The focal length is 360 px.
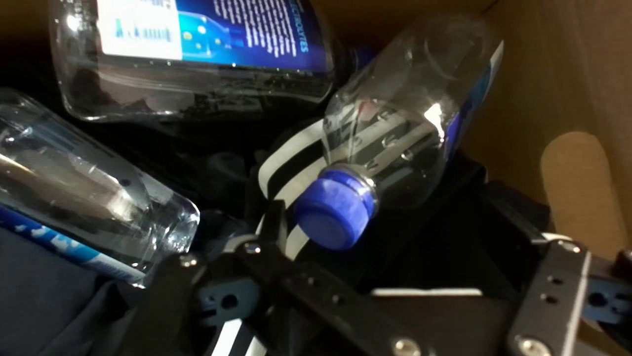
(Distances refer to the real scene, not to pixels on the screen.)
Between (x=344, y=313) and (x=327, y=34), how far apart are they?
0.164 metres

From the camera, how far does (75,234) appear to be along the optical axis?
7.70 inches

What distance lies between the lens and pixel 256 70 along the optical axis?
0.171 metres

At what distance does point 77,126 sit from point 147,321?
0.555ft

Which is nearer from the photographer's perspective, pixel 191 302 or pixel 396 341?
pixel 396 341

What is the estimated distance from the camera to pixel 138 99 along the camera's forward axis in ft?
0.490

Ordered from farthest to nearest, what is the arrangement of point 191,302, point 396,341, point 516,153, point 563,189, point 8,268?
1. point 516,153
2. point 563,189
3. point 8,268
4. point 191,302
5. point 396,341

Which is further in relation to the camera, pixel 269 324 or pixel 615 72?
pixel 615 72

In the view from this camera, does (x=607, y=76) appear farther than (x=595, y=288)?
Yes

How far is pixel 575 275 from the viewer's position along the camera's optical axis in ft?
0.315

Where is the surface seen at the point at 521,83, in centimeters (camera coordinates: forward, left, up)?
(22.7, -12.7, 6.0)

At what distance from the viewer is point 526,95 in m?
0.225

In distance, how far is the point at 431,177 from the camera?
173 millimetres

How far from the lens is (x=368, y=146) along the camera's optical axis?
0.543 ft

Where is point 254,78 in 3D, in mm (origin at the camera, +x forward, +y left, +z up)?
(173, 30, 48)

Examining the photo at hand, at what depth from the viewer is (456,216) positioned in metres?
0.195

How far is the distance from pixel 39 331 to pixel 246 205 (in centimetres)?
11.6

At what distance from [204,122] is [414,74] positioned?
11.4cm

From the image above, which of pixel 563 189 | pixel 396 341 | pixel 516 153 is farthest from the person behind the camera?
pixel 516 153

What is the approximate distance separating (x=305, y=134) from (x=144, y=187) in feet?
0.365

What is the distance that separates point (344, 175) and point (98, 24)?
114 mm

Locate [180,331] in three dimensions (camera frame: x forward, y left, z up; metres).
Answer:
(0.082, 0.031, -0.034)

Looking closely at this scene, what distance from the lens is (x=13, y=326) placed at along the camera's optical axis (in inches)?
6.35
